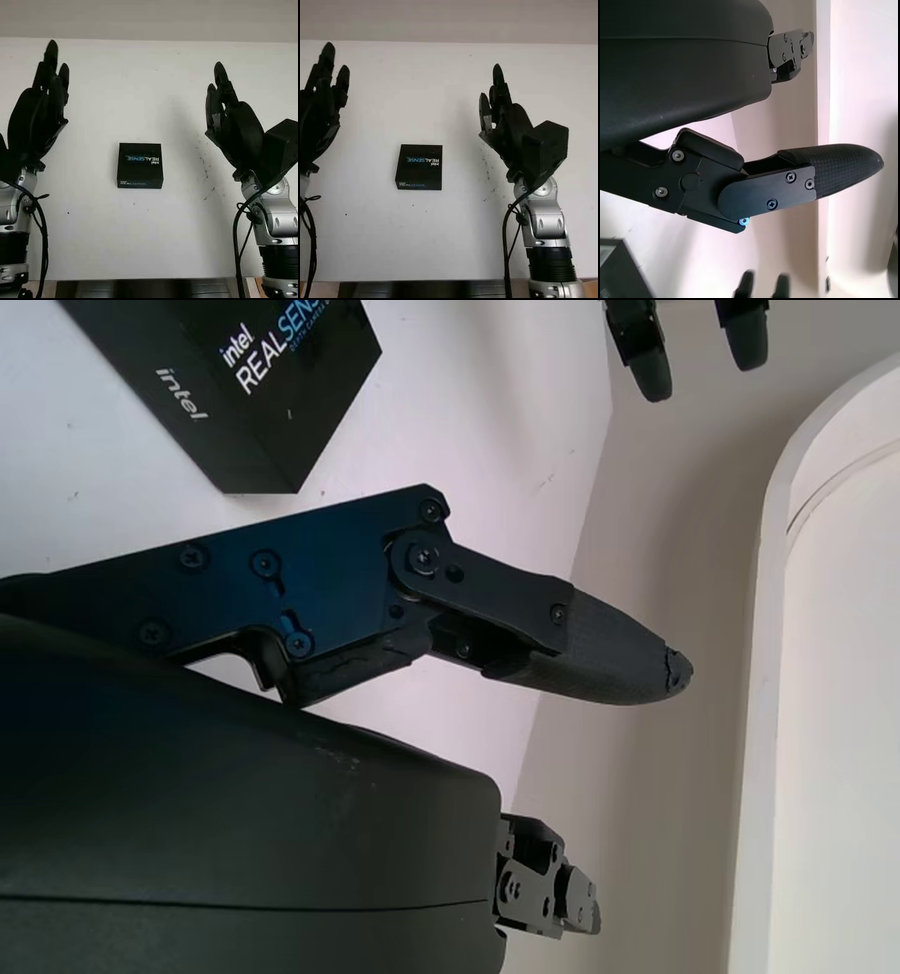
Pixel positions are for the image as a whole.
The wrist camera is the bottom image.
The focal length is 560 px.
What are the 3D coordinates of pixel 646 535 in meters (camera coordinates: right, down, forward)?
(0.322, -0.179, 0.966)

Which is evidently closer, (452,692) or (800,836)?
(452,692)

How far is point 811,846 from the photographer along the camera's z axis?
68.8cm

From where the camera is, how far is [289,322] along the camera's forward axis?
0.20 metres

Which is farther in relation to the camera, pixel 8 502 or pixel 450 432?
pixel 450 432

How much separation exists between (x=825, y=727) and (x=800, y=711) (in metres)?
0.04

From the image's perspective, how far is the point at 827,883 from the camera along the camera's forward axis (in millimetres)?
664

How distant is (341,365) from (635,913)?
2.367ft

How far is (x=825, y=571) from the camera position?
0.85m

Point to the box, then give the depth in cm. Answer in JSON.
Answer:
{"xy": [240, 377], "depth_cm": 18.6}

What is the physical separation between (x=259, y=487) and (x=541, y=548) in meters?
0.47

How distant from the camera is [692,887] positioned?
70.2 centimetres

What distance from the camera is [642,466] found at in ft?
3.34

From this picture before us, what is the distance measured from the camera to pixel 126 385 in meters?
0.19

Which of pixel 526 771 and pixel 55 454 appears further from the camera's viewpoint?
pixel 526 771

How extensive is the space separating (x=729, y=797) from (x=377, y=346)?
2.355ft

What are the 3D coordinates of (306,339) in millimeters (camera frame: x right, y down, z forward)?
(-60, -115, 210)

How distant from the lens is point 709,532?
93.3 cm
